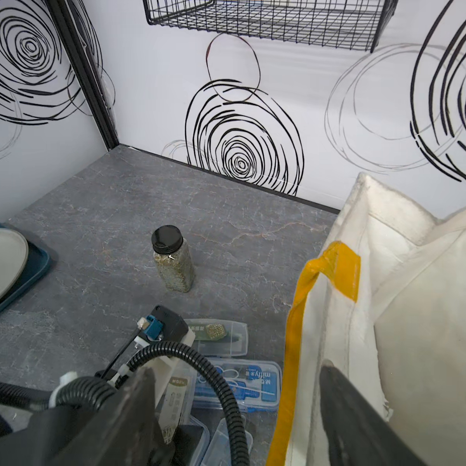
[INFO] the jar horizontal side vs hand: Left.
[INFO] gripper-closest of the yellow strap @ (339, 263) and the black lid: The yellow strap.
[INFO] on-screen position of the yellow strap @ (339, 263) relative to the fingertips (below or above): Above.
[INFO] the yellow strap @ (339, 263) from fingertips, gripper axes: 7.7 cm to the right; 2.2 cm down; 10.7 cm forward.
